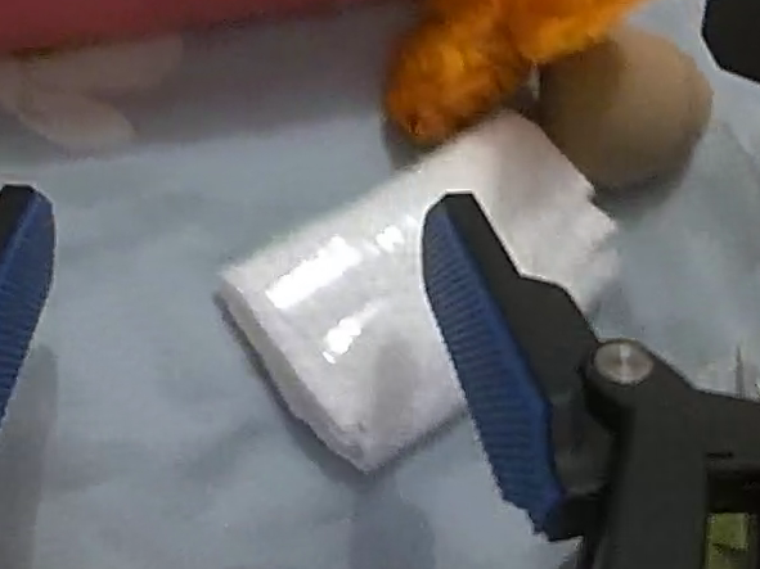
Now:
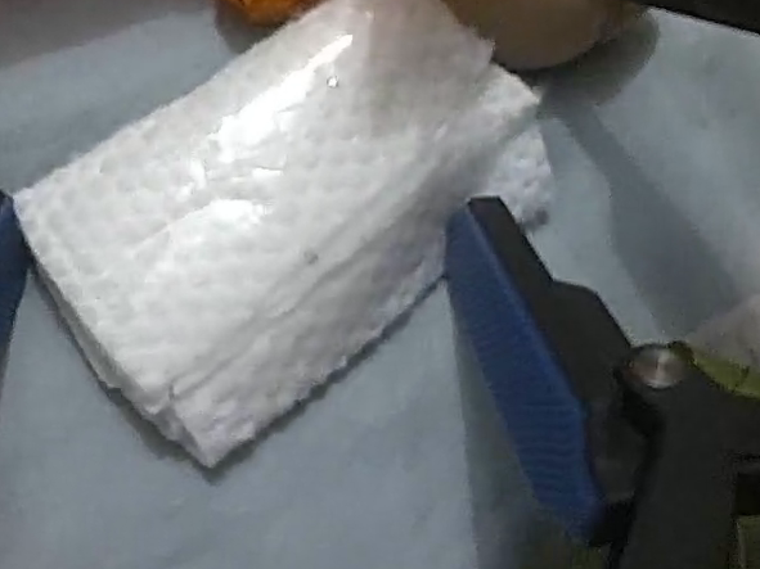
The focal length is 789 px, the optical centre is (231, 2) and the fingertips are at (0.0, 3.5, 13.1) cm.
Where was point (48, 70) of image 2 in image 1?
[254, 150]
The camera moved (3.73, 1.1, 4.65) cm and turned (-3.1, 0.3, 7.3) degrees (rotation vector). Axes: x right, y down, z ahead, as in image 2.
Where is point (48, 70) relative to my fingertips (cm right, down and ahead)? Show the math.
Same point in image 1: (254, 150)
Lens distortion: small
Without the rotation = (254, 150) rotated by (3.1, -0.3, -7.3) degrees = (265, 102)
Shift in x = 265 − 48 = 217 px
Pixels from centre = 265 − 231 = 34 px
Depth = (focal length × move right − pixels from centre × move ahead) ÷ shift = (789 × 3.73 − 34 × 4.65) ÷ 217 = (2942.97 − 158.1) ÷ 217 = 2784.87 ÷ 217 = 12.8 cm
Right of the camera = (x − centre x) × depth ÷ focal length = (48 − 231) × 12.8 ÷ 789 = -3.0 cm
Down from the camera = (y − centre y) × depth ÷ focal length = (70 − 2) × 12.8 ÷ 789 = 1.1 cm
Offset = (right, down, depth) − fingertips = (-3.0, 1.1, 12.8) − (0.0, 3.5, 13.1) = (-3.0, -2.4, -0.3) cm
Is that point where the fingertips would close? no
